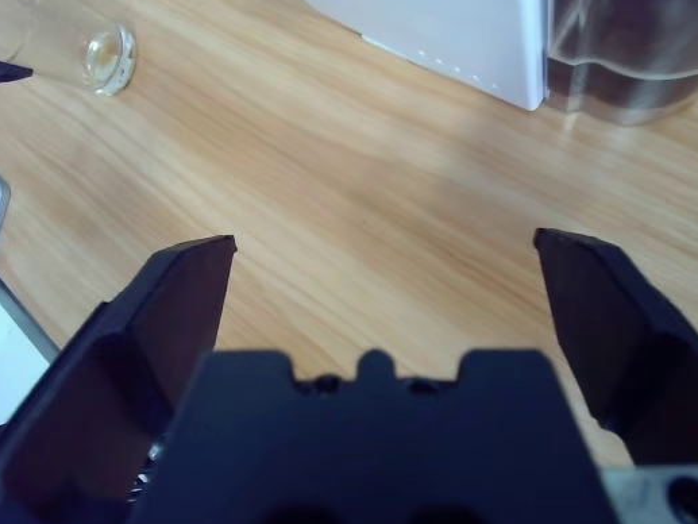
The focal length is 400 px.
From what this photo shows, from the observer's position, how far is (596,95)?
181 millimetres

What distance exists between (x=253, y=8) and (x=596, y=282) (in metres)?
0.321

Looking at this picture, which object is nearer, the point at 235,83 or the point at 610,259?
the point at 610,259

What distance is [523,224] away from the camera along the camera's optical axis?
226 millimetres

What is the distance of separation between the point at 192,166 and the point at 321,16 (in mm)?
154

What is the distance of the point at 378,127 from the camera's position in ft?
0.864

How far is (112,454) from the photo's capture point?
0.075 metres

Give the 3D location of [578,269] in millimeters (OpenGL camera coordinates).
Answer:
(55, -2, -93)

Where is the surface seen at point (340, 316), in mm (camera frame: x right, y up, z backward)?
(-5, -38, -280)

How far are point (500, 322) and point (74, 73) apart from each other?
38.6 cm

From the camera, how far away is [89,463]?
0.226 ft

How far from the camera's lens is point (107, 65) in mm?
354

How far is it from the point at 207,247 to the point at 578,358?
0.096 m

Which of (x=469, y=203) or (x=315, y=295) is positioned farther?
(x=315, y=295)

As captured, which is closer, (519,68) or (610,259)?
(610,259)

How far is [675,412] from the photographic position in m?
0.067

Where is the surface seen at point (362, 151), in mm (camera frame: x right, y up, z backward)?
(9, 74, -269)

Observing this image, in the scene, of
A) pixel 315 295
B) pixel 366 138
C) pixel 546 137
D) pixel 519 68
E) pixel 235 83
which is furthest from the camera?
pixel 235 83

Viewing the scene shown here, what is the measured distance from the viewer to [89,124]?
1.288 ft

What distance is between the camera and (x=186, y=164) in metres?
0.339

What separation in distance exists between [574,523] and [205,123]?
0.349 m

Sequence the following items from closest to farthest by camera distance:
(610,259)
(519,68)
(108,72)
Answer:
(610,259)
(519,68)
(108,72)

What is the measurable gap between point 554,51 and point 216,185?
0.254 m
